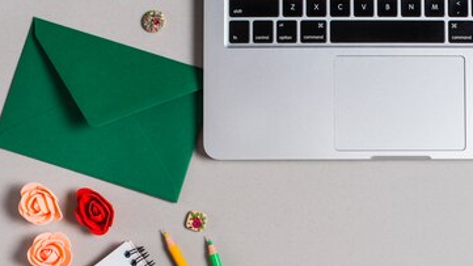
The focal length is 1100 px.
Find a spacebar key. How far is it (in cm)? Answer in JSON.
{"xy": [387, 32], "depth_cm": 89.2}
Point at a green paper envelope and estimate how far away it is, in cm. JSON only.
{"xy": [102, 110], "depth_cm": 89.4}
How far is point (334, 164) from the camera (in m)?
0.910
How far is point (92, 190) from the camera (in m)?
0.903
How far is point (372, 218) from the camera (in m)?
0.912
